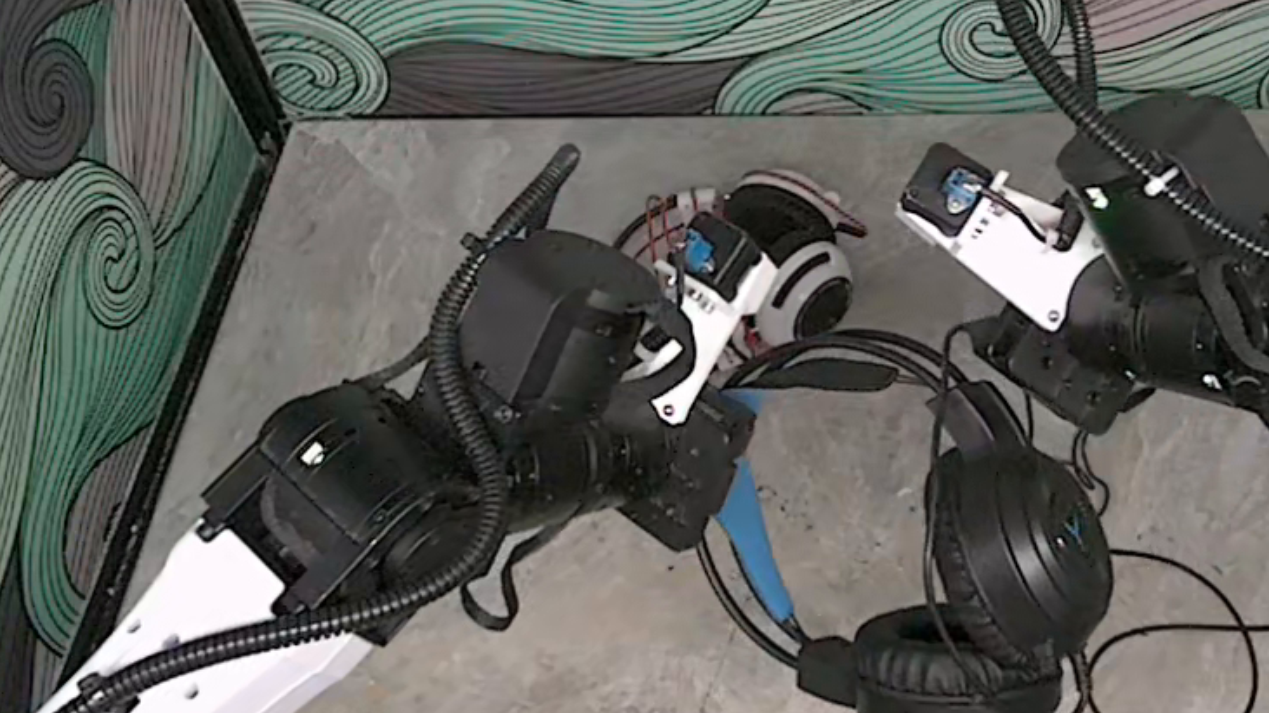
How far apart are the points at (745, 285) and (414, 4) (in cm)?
71.3
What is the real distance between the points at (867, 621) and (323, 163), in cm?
81.8
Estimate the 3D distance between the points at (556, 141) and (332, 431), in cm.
80.9
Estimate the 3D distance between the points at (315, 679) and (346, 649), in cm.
1.4
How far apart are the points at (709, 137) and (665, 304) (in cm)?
74.6
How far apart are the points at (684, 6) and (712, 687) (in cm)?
61.4
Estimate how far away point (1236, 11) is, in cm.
120.6
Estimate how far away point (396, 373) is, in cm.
50.0
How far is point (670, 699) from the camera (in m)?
0.88
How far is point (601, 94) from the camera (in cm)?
126.0
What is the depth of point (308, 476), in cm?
44.2
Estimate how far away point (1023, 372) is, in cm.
57.1
